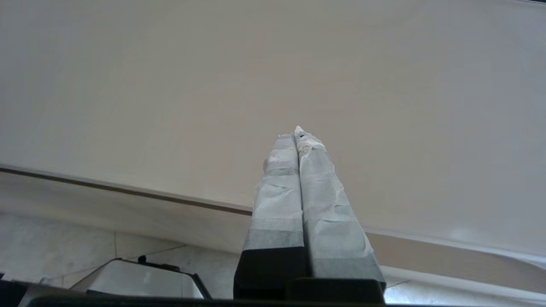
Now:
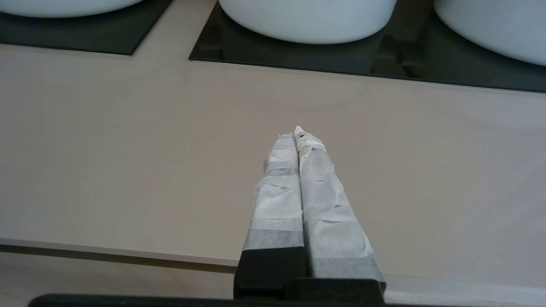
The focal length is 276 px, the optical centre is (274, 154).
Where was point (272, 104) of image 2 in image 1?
[302, 18]
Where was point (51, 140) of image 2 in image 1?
[43, 53]
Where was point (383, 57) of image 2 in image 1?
out of view
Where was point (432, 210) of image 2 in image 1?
[481, 166]
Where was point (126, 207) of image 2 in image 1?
[131, 137]
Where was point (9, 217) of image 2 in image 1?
[9, 140]
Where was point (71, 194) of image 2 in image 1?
[71, 119]
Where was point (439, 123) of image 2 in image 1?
[512, 57]
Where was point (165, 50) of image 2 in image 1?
out of view
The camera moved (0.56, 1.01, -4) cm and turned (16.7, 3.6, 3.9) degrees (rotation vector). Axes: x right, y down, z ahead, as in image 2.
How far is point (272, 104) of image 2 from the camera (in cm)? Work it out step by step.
Match in image 1: (302, 18)
Lens distortion: small
Corrected for the turn = (302, 18) rotated by (-16.7, -3.6, -3.9) degrees = (277, 107)
Disparity in x = 277 − 272 = 5 px, too small to triangulate
Depth ≈ 33.8 cm
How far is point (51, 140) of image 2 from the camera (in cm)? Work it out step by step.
Match in image 1: (43, 53)
Lens distortion: small
Corrected for the turn = (43, 53) rotated by (-16.7, -3.6, -3.9) degrees = (22, 151)
Disparity in x = 22 − 51 = -29 px
Pixels from centre = 22 − 274 = -252 px
Depth = (focal length × move right − pixels from centre × move ahead) ÷ disparity = (276 × 0.56 − (-252) × (-4)) ÷ (-29) = (154.56 − 1008) ÷ (-29) = -853.44 ÷ (-29) = 29.4 cm
